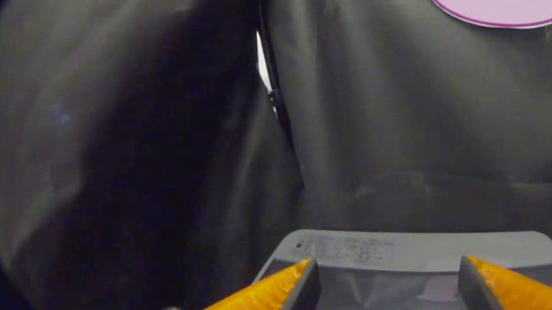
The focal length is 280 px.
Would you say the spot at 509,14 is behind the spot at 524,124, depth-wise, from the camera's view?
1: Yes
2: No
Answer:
2
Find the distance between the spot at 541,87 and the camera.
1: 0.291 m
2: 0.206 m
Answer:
1
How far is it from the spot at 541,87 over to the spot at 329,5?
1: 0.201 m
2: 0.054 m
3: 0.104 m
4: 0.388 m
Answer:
4
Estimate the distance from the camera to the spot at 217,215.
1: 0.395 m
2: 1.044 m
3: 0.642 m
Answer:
1
